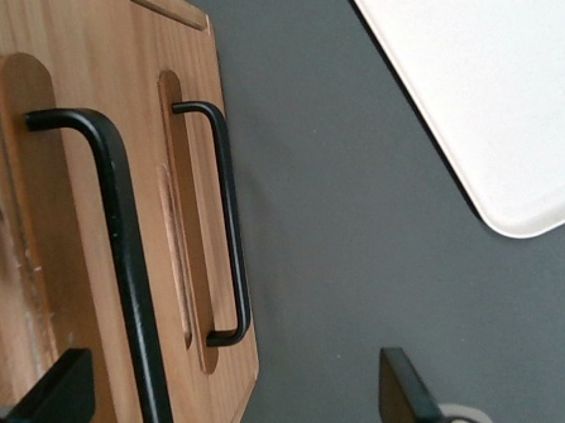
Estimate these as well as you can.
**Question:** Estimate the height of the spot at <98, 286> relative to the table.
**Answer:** 25.8 centimetres

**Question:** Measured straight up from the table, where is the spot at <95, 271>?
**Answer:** 25.7 centimetres

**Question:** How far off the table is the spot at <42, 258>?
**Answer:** 28.8 centimetres

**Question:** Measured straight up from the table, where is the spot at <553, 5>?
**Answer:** 0.0 centimetres

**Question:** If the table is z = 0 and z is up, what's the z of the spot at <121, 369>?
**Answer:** 25.4 centimetres

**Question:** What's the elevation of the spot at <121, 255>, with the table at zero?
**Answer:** 28.2 centimetres

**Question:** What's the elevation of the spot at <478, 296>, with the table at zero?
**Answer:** 0.0 centimetres

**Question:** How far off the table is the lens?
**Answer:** 43.2 centimetres

